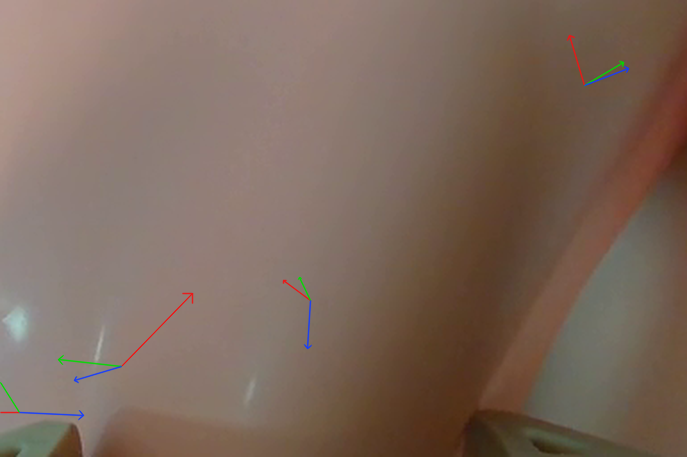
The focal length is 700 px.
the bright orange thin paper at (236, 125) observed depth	3 in
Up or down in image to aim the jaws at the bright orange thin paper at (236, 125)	up
